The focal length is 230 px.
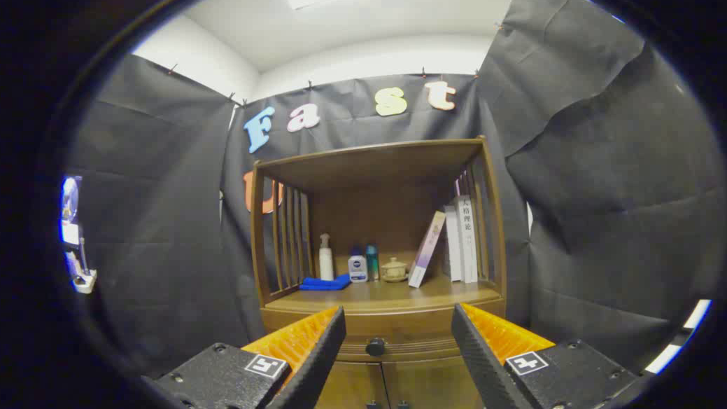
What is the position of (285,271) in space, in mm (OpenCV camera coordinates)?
(-238, 220, 614)

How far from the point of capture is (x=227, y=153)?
1.33m

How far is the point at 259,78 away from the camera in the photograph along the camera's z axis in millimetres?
2055

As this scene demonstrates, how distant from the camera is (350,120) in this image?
4.399 ft

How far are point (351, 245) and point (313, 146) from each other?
2.725 ft

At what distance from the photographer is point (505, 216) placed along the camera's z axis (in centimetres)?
96.7

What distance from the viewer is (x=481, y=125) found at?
1.15m

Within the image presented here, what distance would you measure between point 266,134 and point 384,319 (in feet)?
4.93

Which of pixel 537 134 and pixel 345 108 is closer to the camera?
pixel 537 134

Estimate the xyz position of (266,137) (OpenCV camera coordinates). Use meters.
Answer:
(-0.688, -0.531, 1.391)

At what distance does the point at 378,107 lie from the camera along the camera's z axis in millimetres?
1332

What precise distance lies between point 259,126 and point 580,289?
2.10 meters

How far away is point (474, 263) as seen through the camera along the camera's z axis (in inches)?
20.69

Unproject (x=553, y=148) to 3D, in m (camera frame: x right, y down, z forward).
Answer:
(0.743, -0.281, 0.632)

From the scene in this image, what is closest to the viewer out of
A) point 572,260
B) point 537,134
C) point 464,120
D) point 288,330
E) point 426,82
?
point 288,330

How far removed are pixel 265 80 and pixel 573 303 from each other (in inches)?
126.95

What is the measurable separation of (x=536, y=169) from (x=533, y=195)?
146 mm

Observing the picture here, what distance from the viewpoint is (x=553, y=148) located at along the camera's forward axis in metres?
0.64

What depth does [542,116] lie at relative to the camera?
653 millimetres

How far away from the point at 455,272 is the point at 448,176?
0.35 meters

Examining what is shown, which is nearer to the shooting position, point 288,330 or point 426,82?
point 288,330

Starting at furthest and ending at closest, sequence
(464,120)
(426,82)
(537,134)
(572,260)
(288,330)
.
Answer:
(426,82), (464,120), (537,134), (572,260), (288,330)

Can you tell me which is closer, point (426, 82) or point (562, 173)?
point (562, 173)
